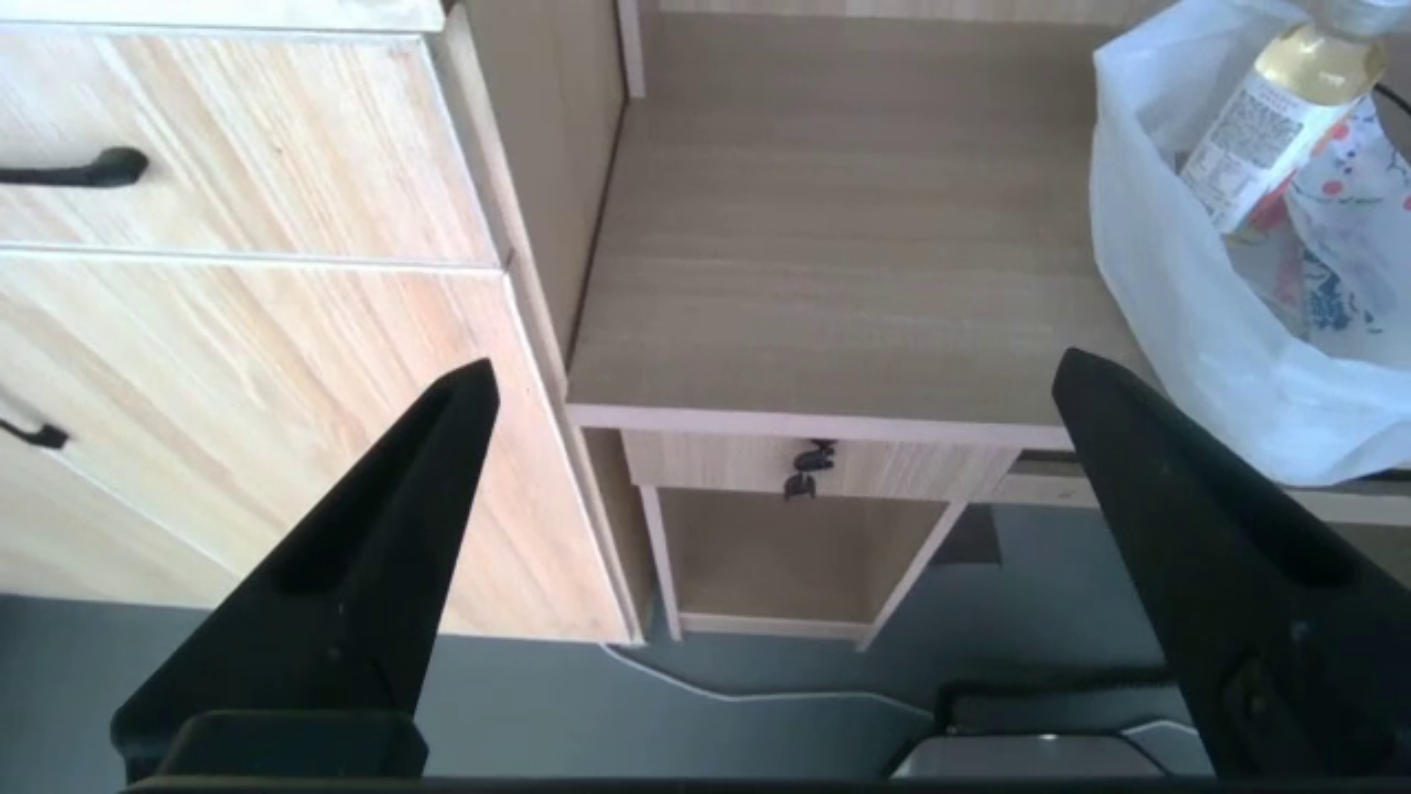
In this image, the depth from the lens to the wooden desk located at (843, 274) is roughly 0.53 meters.
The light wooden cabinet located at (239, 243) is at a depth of 0.39 meters.
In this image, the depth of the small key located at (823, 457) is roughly 0.50 meters.
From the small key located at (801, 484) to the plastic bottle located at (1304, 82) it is 0.40 meters.
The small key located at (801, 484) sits 0.52 meters from the camera.
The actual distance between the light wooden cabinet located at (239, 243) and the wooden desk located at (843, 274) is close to 0.38 meters.
